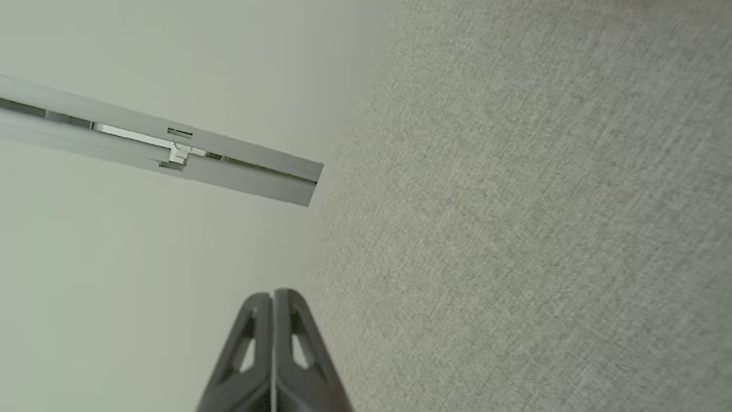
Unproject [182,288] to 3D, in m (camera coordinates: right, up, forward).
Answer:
(-0.310, -0.140, 0.809)

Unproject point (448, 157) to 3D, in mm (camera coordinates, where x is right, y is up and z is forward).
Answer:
(39, 23, 265)

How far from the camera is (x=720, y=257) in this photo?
15.2 centimetres

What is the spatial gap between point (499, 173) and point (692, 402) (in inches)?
4.37

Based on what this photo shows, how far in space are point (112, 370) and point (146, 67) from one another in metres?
0.561

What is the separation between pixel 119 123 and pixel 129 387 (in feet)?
1.723

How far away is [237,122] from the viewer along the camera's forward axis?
0.721 metres

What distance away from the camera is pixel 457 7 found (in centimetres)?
30.1

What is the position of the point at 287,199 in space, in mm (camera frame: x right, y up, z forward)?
(-124, 10, 797)

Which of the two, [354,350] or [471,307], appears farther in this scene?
[354,350]

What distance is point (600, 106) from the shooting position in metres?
0.197

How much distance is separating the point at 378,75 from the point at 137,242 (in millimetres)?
538

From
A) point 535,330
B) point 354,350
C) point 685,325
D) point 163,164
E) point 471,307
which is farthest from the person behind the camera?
point 163,164

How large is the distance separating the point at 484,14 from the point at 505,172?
0.093m

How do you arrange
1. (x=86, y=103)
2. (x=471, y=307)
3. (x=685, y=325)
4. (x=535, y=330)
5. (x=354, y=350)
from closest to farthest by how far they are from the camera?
(x=685, y=325)
(x=535, y=330)
(x=471, y=307)
(x=354, y=350)
(x=86, y=103)

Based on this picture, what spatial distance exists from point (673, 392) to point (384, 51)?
30.0 cm

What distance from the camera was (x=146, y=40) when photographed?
2.099 feet

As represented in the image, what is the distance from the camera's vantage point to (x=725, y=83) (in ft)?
0.536

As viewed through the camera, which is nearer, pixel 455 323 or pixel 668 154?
pixel 668 154

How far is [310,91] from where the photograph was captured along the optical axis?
73.2cm

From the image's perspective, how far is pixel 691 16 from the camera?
0.178 metres

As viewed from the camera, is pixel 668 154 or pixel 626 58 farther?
pixel 626 58

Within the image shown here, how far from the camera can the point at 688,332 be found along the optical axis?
15.2 cm
